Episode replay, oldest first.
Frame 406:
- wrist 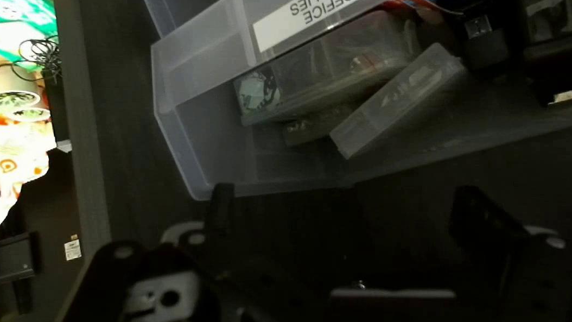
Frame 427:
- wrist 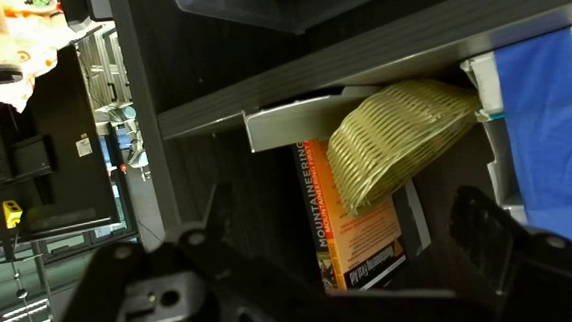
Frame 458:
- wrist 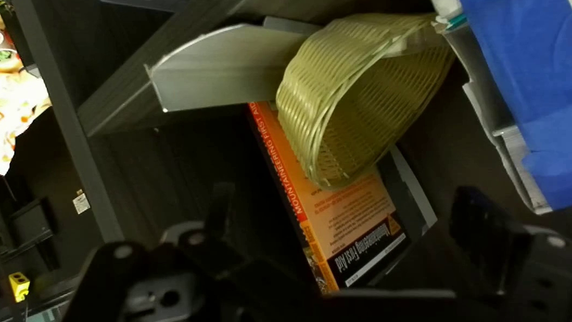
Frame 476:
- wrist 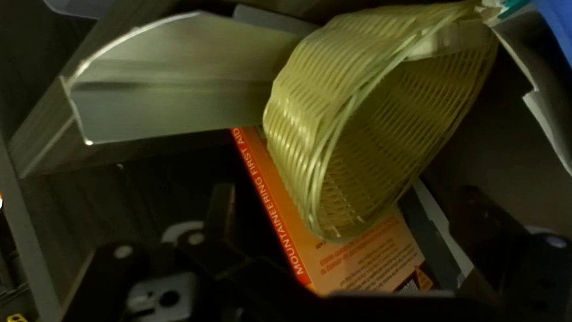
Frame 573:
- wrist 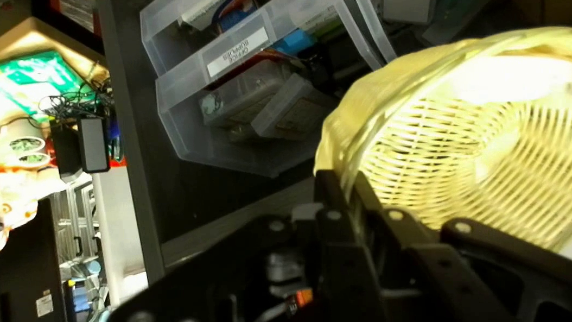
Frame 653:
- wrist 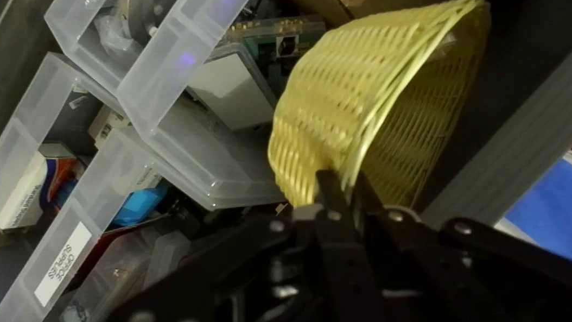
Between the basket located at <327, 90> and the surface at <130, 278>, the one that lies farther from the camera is the surface at <130, 278>.
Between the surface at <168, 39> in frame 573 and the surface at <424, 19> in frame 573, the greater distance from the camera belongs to the surface at <168, 39> in frame 573.
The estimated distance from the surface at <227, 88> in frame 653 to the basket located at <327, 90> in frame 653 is 19 cm.
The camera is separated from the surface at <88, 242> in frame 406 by 23 cm.
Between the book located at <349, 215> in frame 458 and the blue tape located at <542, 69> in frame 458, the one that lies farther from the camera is the book.
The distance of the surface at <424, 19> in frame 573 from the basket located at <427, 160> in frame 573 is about 33 cm.
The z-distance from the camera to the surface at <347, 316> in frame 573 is 8 cm.
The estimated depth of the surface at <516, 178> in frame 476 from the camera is 39 cm.
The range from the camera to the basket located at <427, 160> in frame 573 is 24 cm.
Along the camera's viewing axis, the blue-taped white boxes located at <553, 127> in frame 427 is 29 cm out.
